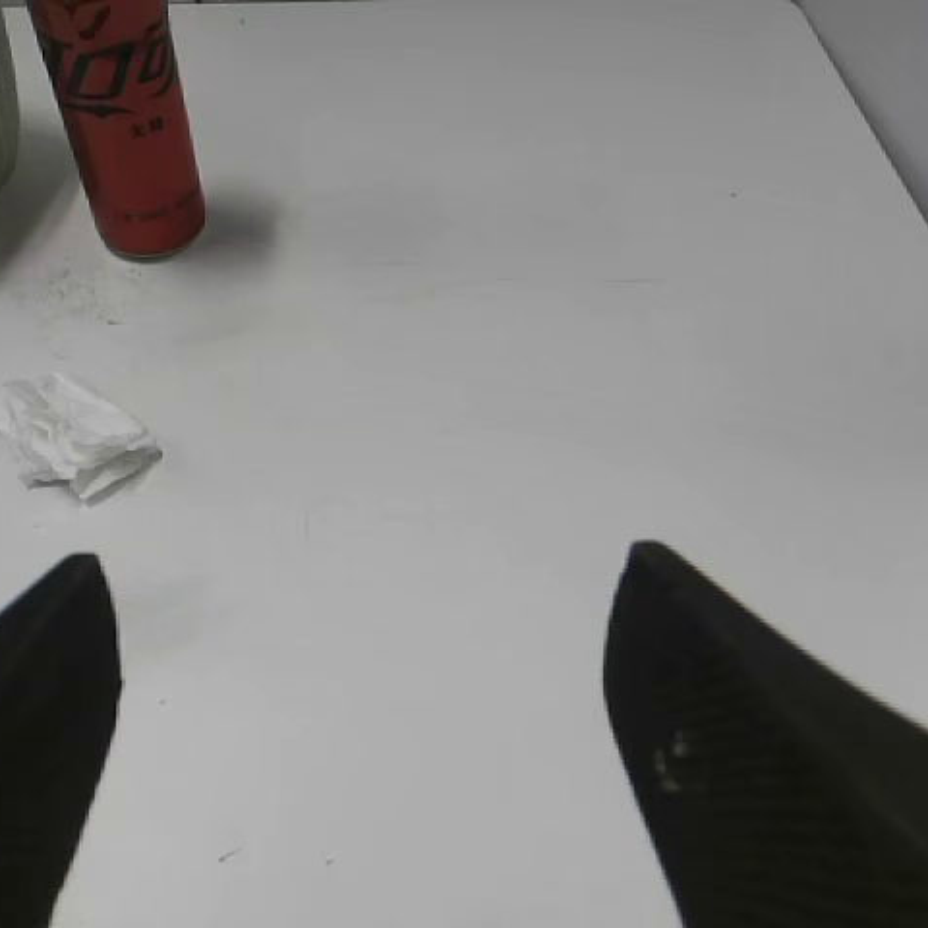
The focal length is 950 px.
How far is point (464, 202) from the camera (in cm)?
47.8
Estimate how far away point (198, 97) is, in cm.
54.0
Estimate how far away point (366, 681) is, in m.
0.323
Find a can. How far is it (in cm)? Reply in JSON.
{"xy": [124, 116], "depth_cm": 39.9}
